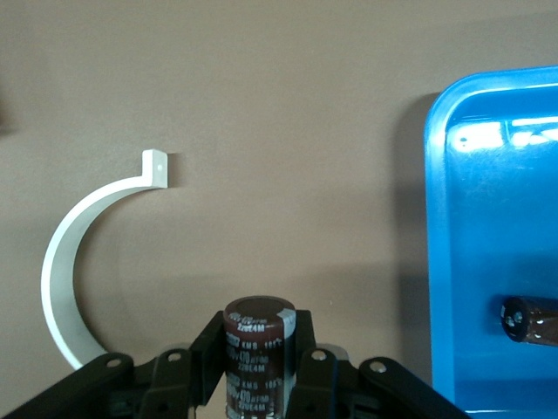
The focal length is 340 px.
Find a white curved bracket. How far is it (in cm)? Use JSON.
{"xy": [64, 262], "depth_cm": 24.9}
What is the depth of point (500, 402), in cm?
24.9
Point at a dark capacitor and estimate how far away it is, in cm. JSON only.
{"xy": [531, 320], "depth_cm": 21.8}
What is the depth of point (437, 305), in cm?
21.6
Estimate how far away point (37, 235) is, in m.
0.26
